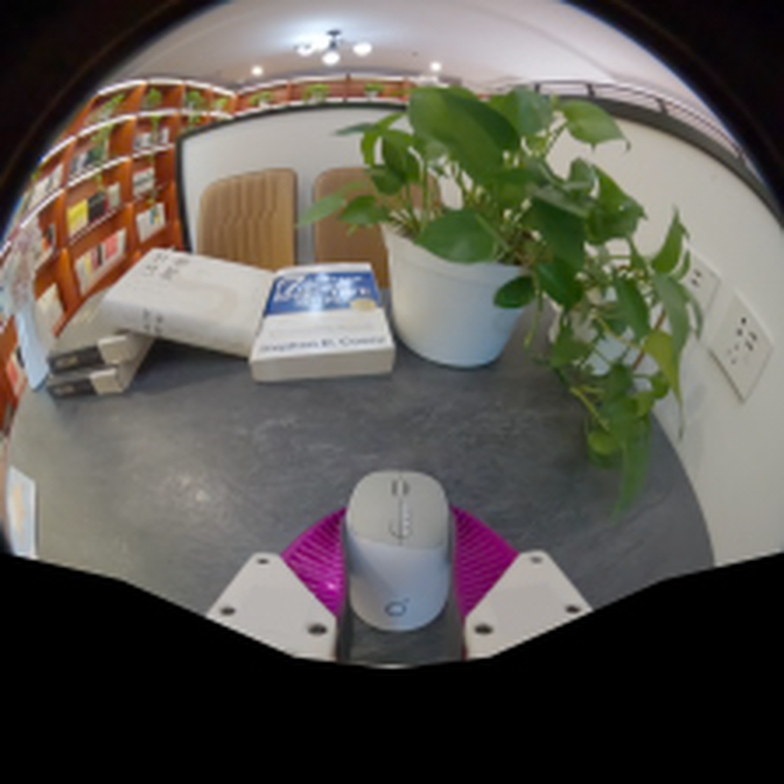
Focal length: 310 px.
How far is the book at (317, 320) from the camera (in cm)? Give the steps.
Physical span ≈ 12.8 cm
Opposite edges: (264, 325), (383, 316)
Span in pixels = √((383 - 264)² + (325 - 316)²) = 119 px
Distance from the camera = focal length × physical span / span in pixels = 310 × 12.8 / 119 = 33.3 cm
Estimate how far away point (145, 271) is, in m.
0.261
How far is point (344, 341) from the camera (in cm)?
28.9
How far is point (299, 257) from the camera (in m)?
1.057
